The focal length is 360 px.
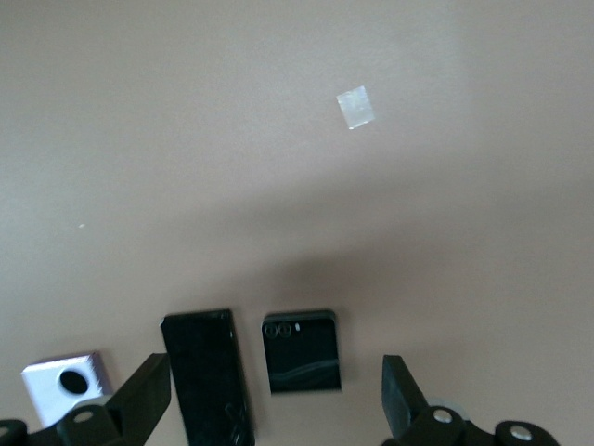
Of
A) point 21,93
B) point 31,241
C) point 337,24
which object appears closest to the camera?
point 337,24

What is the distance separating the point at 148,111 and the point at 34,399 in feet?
1.052

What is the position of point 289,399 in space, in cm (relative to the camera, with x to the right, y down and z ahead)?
(-1.1, 18.0, 37.6)

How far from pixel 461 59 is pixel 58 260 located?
1.353 ft

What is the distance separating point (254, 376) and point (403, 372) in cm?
27.6

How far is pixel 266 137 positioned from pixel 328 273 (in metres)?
0.137

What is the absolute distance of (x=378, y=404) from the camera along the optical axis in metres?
0.370

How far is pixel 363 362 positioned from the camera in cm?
36.1

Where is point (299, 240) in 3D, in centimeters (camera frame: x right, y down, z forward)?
(-0.1, 1.2, 33.5)

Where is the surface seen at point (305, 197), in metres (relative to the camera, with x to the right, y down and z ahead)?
(0.005, -0.027, 0.325)

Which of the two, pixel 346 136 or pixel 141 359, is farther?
pixel 141 359

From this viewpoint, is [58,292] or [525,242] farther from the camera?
[58,292]

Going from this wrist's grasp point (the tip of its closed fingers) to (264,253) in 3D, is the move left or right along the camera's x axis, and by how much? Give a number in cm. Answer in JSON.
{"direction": "left", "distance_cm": 2.3}

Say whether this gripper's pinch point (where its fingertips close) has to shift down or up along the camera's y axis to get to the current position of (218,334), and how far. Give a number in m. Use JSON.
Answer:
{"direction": "down", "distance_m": 0.043}

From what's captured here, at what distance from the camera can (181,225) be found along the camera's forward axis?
0.337 m

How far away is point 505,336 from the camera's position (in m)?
0.346

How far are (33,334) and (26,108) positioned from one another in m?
0.228

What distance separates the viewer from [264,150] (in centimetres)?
31.8

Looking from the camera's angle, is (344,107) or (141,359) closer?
(344,107)

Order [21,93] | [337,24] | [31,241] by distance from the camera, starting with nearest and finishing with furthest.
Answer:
[337,24] < [21,93] < [31,241]

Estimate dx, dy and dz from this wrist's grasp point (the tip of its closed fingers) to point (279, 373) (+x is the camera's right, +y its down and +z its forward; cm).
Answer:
(-1.0, 8.4, 19.2)

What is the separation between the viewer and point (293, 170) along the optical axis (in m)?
0.320

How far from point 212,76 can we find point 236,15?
0.052 m

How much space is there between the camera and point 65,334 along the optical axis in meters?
0.372

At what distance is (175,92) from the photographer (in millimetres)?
310

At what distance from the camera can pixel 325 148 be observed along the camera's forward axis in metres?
0.315

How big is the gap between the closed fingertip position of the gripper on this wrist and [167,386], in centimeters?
4.8
